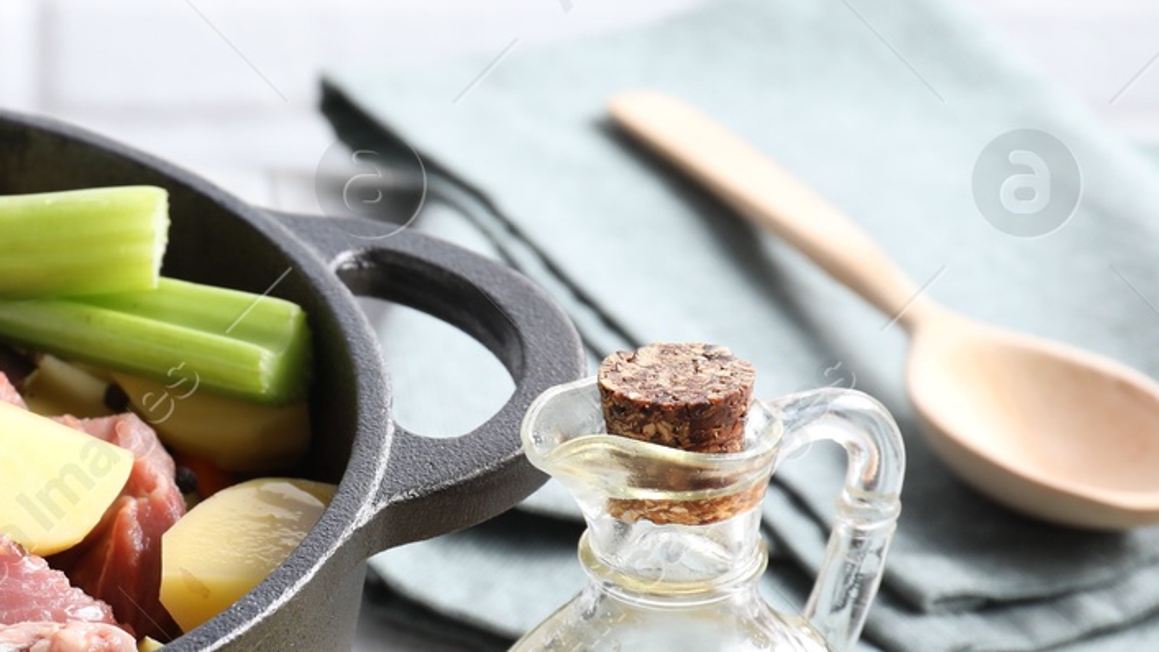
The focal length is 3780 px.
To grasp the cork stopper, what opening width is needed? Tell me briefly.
The cork stopper: about 23 mm.
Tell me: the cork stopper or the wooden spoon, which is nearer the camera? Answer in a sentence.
The closer one is the cork stopper.
